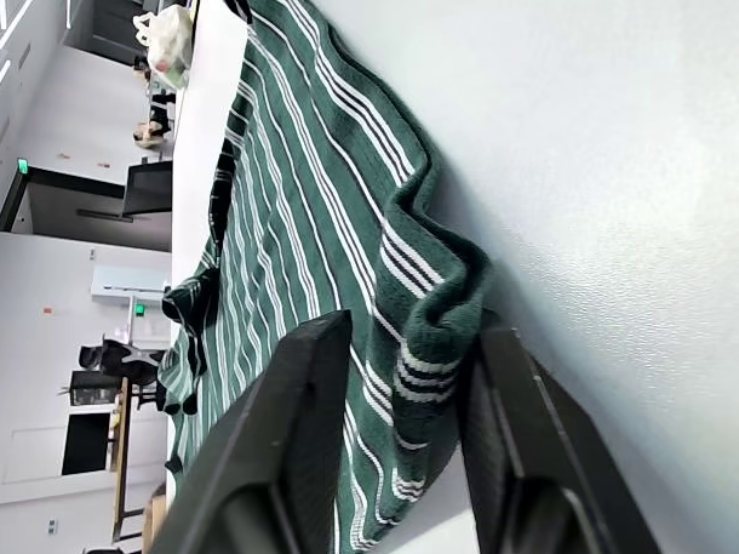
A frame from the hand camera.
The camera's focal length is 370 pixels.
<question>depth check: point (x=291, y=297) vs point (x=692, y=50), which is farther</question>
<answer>point (x=291, y=297)</answer>
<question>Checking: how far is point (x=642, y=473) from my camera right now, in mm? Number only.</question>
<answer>68</answer>
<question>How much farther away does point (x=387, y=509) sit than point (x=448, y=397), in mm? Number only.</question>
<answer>34</answer>
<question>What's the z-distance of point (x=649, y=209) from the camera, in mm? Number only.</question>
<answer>71</answer>
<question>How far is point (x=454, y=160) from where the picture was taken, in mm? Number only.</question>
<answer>115</answer>
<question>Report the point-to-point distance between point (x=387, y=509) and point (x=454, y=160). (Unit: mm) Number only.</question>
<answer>111</answer>
